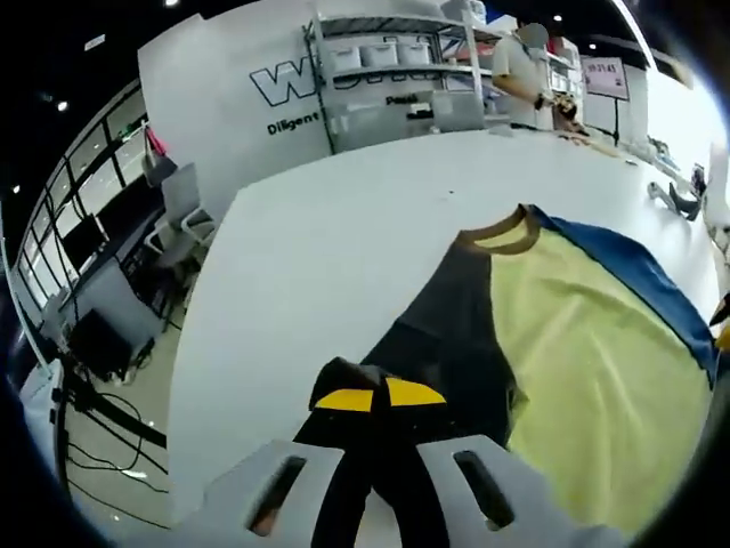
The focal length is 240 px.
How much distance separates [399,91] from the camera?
2155 millimetres

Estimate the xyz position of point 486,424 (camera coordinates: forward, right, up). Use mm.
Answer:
(115, 71, -92)

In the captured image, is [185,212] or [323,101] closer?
[185,212]

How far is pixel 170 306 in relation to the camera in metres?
1.534

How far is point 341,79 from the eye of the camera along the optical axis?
1.783 m

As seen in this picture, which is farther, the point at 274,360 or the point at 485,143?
the point at 485,143

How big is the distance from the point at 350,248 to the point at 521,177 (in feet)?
1.384

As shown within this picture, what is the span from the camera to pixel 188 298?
4.879ft

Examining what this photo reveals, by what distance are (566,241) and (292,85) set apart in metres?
2.587

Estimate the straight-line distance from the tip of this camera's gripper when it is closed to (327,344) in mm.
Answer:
96

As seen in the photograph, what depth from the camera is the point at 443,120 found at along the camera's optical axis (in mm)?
1818

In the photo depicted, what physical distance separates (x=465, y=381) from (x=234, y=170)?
2.593m

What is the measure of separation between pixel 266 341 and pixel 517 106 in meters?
1.607

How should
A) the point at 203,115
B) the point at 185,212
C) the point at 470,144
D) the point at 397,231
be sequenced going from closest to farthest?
1. the point at 397,231
2. the point at 470,144
3. the point at 185,212
4. the point at 203,115

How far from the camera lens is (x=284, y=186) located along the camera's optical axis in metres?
0.641

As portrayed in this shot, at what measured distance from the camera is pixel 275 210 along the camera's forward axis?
501 mm

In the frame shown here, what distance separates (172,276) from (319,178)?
1858 mm

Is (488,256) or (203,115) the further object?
(203,115)

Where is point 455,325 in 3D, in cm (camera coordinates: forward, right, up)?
(19.8, 7.3, -4.5)

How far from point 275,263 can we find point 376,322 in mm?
191

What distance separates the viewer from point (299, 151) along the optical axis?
2.187 meters

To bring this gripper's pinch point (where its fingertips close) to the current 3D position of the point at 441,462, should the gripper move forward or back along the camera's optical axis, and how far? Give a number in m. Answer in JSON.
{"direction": "back", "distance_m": 0.078}

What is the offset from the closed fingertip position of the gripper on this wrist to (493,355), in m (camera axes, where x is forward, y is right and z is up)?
(0.035, 0.095, -0.011)

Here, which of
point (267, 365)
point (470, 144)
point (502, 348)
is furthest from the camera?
point (470, 144)

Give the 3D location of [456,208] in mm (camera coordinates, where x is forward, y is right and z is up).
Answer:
(359, 136, 104)

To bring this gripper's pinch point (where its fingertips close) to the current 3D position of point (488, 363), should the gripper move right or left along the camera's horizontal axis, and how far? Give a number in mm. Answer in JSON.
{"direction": "right", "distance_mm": 89}

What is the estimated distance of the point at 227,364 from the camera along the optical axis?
207mm
